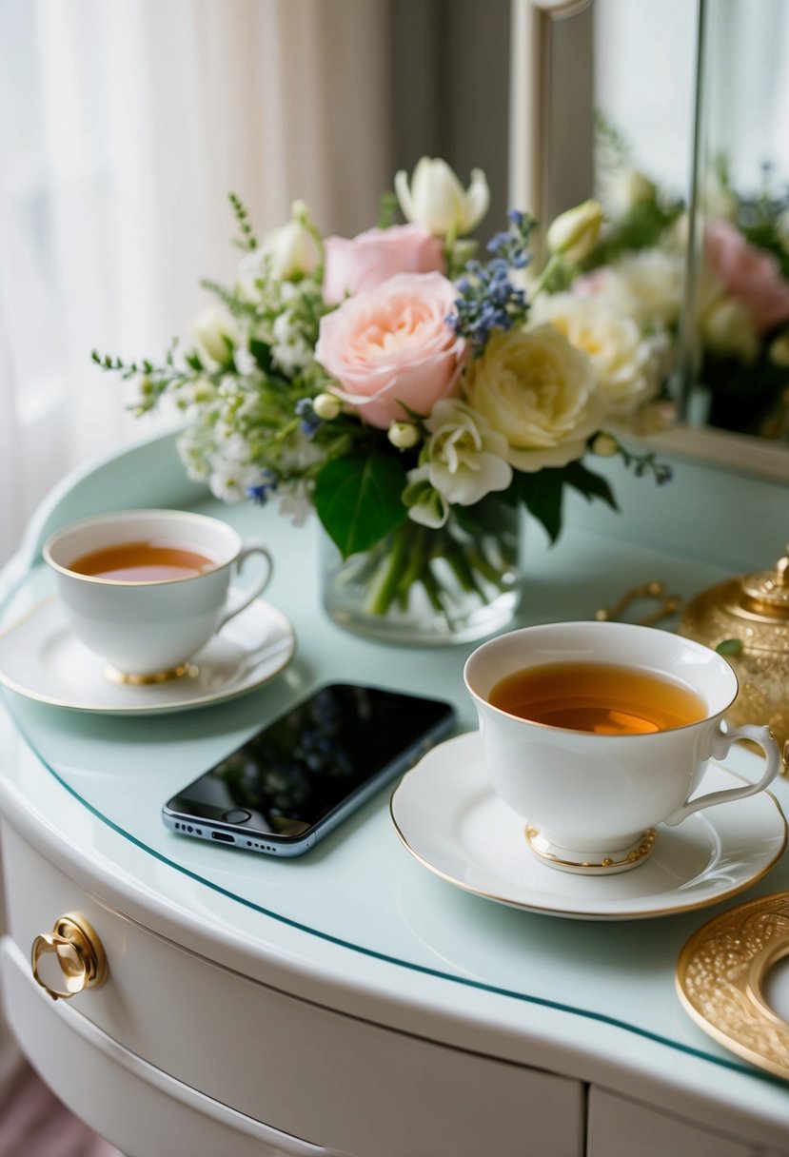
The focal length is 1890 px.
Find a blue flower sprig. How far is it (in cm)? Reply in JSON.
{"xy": [494, 285], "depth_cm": 84.1}
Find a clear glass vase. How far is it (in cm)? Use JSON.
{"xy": [430, 581], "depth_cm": 90.9}
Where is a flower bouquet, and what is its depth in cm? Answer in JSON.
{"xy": [407, 398], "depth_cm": 83.7}
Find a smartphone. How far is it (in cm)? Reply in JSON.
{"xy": [307, 769], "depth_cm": 79.0}
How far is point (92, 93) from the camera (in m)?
1.135
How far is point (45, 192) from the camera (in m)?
1.140
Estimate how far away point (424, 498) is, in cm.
84.6
